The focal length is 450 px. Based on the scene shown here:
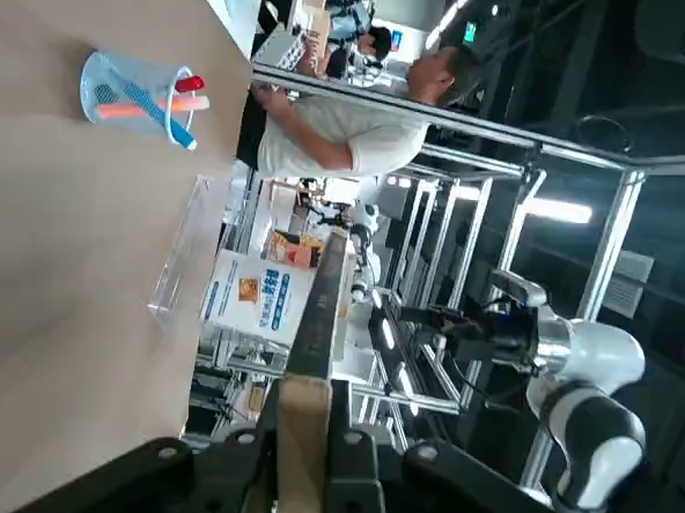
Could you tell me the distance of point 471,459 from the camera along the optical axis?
10.1 centimetres

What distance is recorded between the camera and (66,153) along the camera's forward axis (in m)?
0.483

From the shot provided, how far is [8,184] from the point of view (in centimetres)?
40.4

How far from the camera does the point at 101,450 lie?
2.521 ft

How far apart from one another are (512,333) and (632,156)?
32.57 inches

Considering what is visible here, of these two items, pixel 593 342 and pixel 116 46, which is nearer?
pixel 116 46

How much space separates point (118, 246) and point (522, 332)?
2.152 ft

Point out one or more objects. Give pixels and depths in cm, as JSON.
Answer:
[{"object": "book", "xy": [309, 377], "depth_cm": 11.8}, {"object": "blue pen cup", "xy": [137, 93], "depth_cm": 50.0}]

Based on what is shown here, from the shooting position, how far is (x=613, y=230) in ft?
4.285

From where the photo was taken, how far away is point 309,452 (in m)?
0.111

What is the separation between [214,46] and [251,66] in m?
0.352

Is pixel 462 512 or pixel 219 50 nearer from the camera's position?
pixel 462 512

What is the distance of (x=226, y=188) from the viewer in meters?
1.292

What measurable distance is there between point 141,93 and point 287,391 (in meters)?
0.491

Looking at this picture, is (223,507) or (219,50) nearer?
(223,507)

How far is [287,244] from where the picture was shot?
1.078 metres

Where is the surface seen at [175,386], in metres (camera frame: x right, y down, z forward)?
(-0.456, 0.355, 1.212)

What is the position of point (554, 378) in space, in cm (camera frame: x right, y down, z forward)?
(36.7, 21.2, 77.7)
